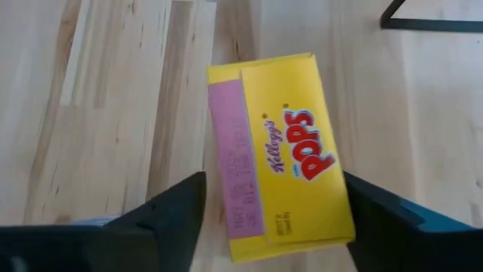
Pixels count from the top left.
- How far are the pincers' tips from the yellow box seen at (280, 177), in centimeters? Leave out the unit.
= 2.4
